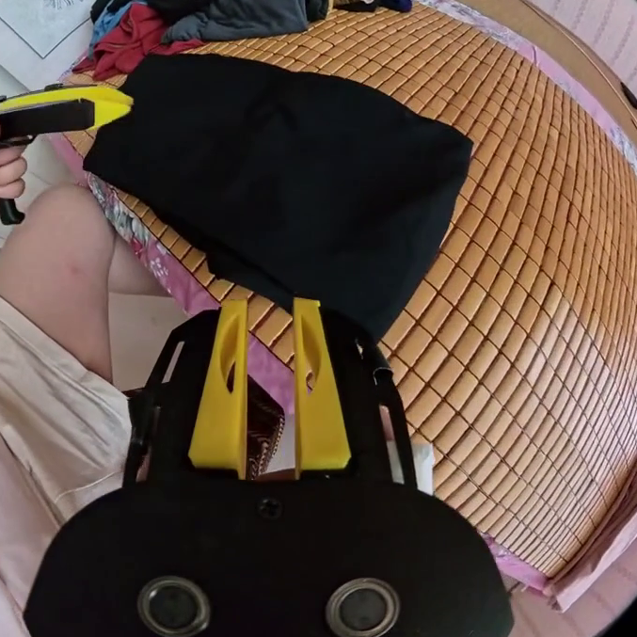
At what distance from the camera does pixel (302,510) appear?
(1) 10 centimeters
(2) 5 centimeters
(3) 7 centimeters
(2) 5 centimeters
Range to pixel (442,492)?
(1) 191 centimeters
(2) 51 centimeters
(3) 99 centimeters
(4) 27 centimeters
(4) 27 centimeters
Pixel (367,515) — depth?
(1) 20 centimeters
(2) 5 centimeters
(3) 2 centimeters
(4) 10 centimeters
(2) 5 centimeters
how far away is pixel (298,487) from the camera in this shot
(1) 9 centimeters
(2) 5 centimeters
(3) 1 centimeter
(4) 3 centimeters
(2) 5 centimeters
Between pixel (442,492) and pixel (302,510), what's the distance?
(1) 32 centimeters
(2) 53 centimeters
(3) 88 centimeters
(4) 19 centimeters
(1) 32 centimeters
